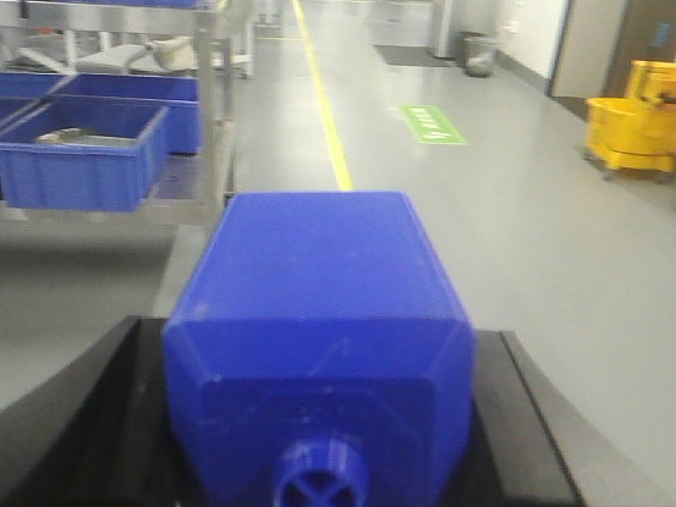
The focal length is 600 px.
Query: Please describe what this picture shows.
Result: A glossy blue object with a round protrusion is seen close up between dark gripper fingers, with a grey floor marked by a yellow line, blue bins on a metal rack to the left, and a yellow wheeled item to the right in the background.
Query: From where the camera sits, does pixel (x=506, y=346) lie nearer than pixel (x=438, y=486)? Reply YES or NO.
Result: NO
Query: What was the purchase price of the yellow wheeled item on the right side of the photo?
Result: The photo does not show its price.
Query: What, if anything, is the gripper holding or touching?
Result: A glossy blue block-like object.
